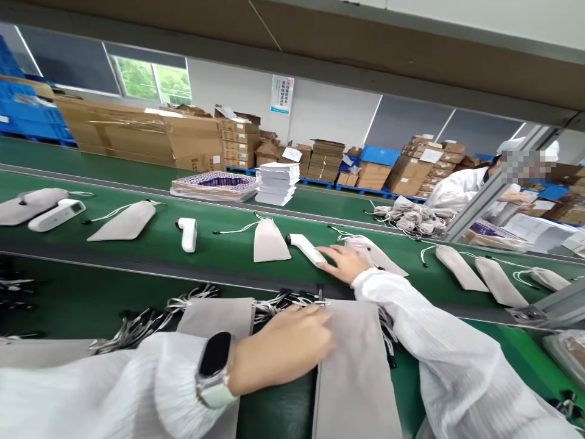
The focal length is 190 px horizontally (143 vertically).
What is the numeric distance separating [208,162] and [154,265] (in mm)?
1103

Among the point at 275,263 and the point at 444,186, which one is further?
the point at 444,186

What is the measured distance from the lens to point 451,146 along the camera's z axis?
2558 millimetres

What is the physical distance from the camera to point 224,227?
0.555 meters

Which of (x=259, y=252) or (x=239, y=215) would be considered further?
(x=239, y=215)

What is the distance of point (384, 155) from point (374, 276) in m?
3.098

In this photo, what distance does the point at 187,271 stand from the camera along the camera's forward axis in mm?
384

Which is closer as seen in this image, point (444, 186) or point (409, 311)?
point (409, 311)

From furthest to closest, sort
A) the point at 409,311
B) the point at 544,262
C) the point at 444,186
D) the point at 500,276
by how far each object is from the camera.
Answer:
the point at 444,186, the point at 544,262, the point at 500,276, the point at 409,311

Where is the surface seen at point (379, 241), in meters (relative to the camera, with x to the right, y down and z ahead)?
(0.275, 0.092, 0.563)

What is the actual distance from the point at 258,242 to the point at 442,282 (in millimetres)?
463

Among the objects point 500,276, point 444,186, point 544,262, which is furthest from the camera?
point 444,186

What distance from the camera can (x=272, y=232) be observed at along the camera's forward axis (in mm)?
495

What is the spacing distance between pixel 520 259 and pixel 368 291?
709 mm

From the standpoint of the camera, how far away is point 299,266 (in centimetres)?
41.3

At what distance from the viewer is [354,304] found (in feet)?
0.919

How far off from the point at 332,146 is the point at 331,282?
299.0cm

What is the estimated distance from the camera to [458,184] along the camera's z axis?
830 millimetres

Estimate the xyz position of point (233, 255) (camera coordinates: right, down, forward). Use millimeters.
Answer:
(-126, 106, 440)

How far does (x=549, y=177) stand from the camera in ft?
8.563

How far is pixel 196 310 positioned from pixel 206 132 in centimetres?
133.1

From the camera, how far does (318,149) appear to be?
2.945m

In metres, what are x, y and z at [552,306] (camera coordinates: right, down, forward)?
(0.497, 0.222, 0.288)
